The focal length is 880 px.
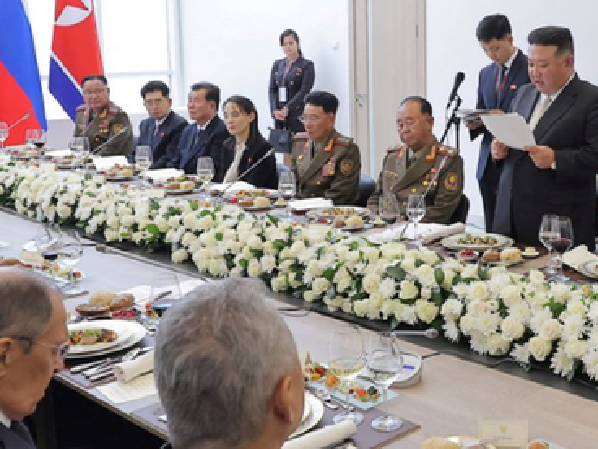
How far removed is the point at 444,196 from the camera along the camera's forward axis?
445 centimetres

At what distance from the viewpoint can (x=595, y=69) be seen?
6655 millimetres

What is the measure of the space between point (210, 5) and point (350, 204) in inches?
229

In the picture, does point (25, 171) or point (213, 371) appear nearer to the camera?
point (213, 371)

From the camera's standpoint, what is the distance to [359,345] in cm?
213

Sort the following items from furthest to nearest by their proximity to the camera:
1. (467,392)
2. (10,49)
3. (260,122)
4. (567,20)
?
1. (260,122)
2. (10,49)
3. (567,20)
4. (467,392)

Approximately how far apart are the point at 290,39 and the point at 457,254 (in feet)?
19.4

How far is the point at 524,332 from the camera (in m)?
2.36

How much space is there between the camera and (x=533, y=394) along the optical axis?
2.17 metres

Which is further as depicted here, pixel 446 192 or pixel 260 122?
pixel 260 122

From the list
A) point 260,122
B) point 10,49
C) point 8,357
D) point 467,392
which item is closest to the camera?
point 8,357

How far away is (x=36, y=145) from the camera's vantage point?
6423mm

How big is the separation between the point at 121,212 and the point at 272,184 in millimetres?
2076

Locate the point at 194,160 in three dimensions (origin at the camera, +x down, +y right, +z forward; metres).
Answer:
(-0.48, -0.77, 6.51)

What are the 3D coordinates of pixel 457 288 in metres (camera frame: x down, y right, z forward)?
(0.19, 0.47, 2.56)

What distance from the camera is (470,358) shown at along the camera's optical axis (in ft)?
8.02

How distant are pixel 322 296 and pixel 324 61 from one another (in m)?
6.48

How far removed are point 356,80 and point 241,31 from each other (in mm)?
1868

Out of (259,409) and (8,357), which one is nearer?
(259,409)

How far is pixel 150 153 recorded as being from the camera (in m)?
5.86

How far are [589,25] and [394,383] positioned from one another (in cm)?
518

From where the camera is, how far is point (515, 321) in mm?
2359

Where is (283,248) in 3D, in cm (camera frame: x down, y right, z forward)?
(8, -5, 315)
